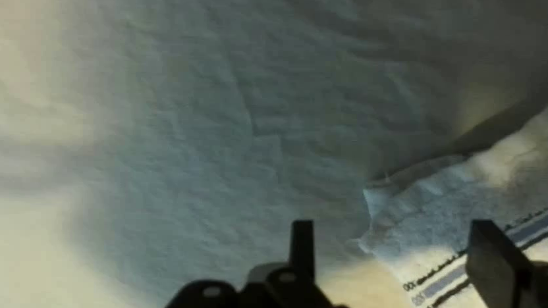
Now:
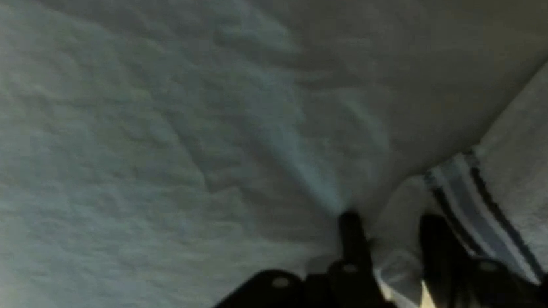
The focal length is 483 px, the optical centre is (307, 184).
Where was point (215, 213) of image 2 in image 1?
[256, 155]
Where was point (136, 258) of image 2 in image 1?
[180, 182]
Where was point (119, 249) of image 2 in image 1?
[167, 171]
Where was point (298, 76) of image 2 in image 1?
[352, 43]
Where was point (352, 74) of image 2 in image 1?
[401, 50]
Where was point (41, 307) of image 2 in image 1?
[92, 210]
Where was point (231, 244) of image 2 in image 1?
[264, 186]
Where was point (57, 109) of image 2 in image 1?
[138, 37]
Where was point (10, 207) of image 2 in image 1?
[83, 116]
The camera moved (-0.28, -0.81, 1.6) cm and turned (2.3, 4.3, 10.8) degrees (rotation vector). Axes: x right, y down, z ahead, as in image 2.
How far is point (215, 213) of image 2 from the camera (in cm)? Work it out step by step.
Same point in image 1: (256, 155)
Lens distortion: small
Without the rotation = (256, 155) rotated by (-2.3, -4.3, -10.8) degrees = (217, 188)
Shift in y = 188 − 213 = -25 px
Pixels from centre = 188 − 184 = 4 px
Depth = (focal length × move down − pixels from centre × move ahead) ÷ shift = (483 × (-0.81) − 4 × 1.6) ÷ (-25) = (-391.23 − 6.4) ÷ (-25) = -397.63 ÷ (-25) = 15.9 cm
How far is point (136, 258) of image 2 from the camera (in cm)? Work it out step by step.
Same point in image 1: (180, 182)
Lens distortion: small
Without the rotation = (180, 182) rotated by (-2.3, -4.3, -10.8) degrees = (144, 229)
Shift in y = 229 − 258 = -29 px
Pixels from centre = 229 − 184 = 45 px
Depth = (focal length × move down − pixels from centre × move ahead) ÷ shift = (483 × (-0.81) − 45 × 1.6) ÷ (-29) = (-391.23 − 72) ÷ (-29) = -463.23 ÷ (-29) = 16.0 cm
